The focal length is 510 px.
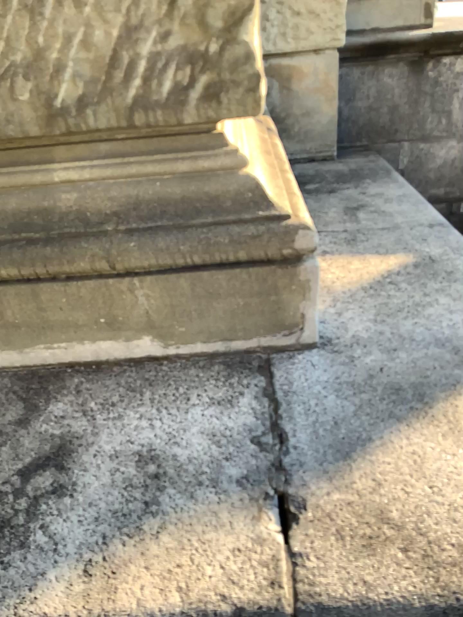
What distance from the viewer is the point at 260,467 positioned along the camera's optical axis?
100 centimetres

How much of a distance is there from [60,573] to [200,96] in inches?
37.6

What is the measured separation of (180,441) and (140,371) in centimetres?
28

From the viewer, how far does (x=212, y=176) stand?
1224mm

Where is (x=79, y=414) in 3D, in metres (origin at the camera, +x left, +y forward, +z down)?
(0.35, 1.17, 0.26)

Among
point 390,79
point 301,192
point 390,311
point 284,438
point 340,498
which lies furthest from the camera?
point 390,79

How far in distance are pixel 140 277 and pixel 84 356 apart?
28 centimetres

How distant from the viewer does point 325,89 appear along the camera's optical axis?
2738 millimetres

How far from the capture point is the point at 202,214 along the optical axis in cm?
120

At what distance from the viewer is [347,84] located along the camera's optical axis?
2967mm

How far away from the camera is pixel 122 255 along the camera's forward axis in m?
1.18

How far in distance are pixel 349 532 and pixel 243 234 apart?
65 centimetres

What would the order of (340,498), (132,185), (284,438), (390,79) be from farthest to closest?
1. (390,79)
2. (132,185)
3. (284,438)
4. (340,498)

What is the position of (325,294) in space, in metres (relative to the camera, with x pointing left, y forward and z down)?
(-0.29, 1.55, -0.02)

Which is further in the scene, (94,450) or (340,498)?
(94,450)

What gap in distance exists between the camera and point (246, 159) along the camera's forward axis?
1.21m

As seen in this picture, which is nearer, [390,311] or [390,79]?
[390,311]

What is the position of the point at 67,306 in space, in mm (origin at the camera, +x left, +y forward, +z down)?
(396, 1238, 10)

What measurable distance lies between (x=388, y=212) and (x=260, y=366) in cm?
115

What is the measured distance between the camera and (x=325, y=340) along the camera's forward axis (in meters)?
1.33

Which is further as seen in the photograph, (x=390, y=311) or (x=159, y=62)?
(x=390, y=311)

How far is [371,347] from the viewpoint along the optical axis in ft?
4.22

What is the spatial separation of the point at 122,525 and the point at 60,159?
2.79 ft
